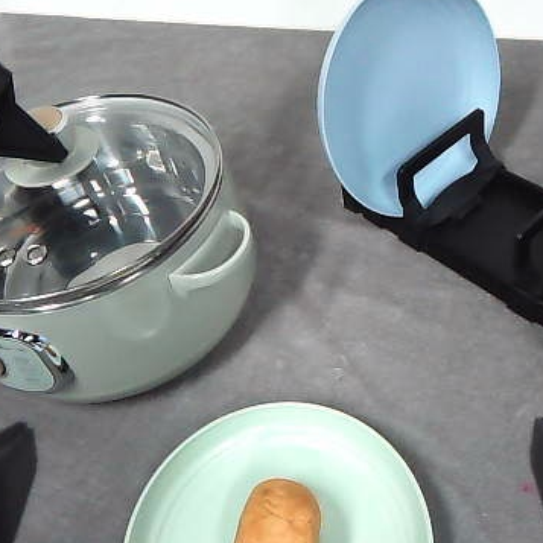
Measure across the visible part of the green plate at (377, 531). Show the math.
Real size ≈ 19.7 cm
Edges: (130, 523), (429, 523)
Size in pixels = 429 - 130 = 299 px
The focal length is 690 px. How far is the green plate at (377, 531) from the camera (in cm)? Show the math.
Distance from the camera = focal length * real size / size in pixels = 690 * 19.7 / 299 = 45.5 cm
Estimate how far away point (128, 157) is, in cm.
60.7
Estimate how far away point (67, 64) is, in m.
0.93
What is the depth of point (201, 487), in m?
0.49
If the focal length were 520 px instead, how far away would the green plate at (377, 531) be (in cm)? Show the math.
Distance from the camera = focal length * real size / size in pixels = 520 * 19.7 / 299 = 34.3 cm
